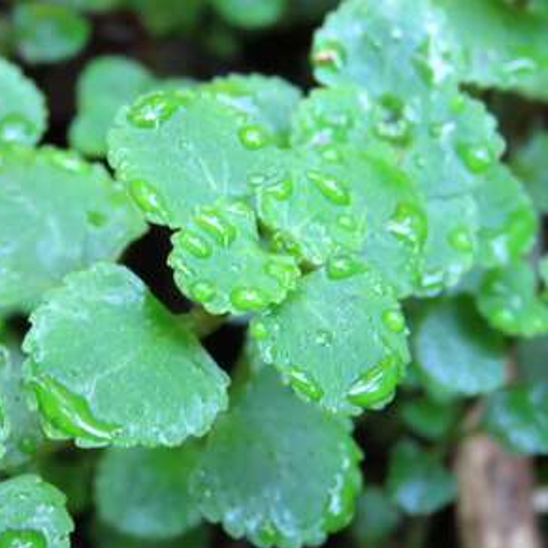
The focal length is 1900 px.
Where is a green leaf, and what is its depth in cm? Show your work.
Location: (121, 354)
Edge pixels: (34, 311), (209, 424)
Span in the image = √((209 − 34)² + (424 − 311)²) = 208 px
True span ≈ 1.2 cm
Depth = focal length × true span ÷ span in the image = 1900 × 1.2 ÷ 208 = 11.0 cm
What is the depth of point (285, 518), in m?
0.128
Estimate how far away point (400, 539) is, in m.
0.174
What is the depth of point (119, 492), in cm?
14.9
